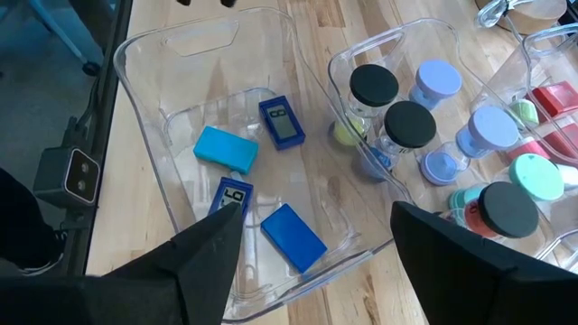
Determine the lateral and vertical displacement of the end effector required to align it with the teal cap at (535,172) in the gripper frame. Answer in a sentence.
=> Shift 0.199 metres right and 0.041 metres down.
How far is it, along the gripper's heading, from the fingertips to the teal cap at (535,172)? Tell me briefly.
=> About 0.138 metres along the axis.
